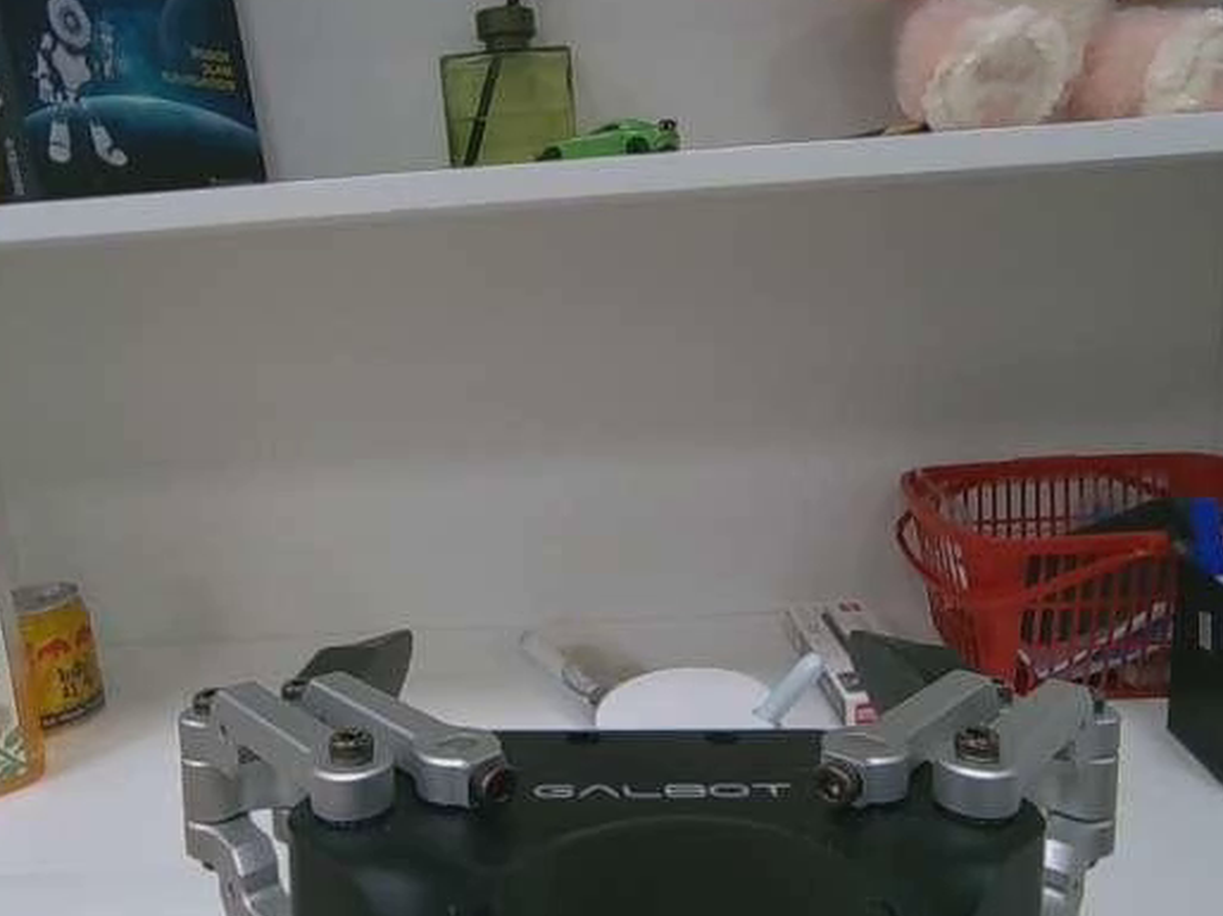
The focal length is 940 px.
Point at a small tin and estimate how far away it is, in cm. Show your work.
Pixel: (53, 617)
Opposite edges: (46, 585), (73, 720)
Apparent span = √((73 - 46)² + (720 - 585)²) = 138 px
Physical span ≈ 9.6 cm
Depth = focal length · physical span / apparent span = 940 · 9.6 / 138 = 65.4 cm
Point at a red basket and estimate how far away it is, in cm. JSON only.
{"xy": [1038, 600], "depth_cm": 56.1}
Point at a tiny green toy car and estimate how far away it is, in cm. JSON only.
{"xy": [631, 136], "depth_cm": 50.7}
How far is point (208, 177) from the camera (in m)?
0.62
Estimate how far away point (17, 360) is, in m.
0.73
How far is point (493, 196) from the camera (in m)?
0.43
